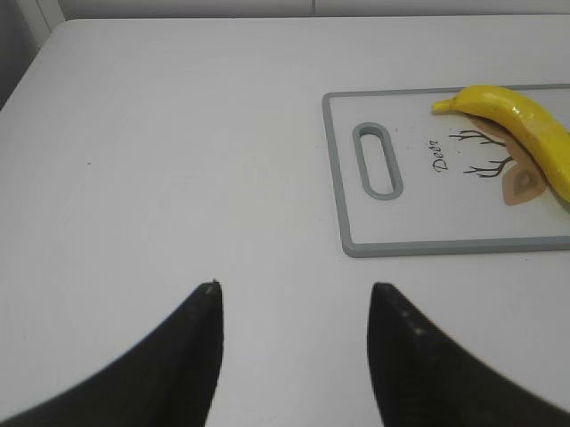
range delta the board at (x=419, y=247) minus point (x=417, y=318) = 11 inches
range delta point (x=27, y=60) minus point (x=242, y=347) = 13 inches
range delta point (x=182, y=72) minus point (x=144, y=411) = 20 inches
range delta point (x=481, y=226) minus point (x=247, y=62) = -7 inches
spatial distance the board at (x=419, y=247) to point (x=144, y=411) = 14 inches
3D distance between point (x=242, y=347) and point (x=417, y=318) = 10 inches
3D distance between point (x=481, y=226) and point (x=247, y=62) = 14 inches
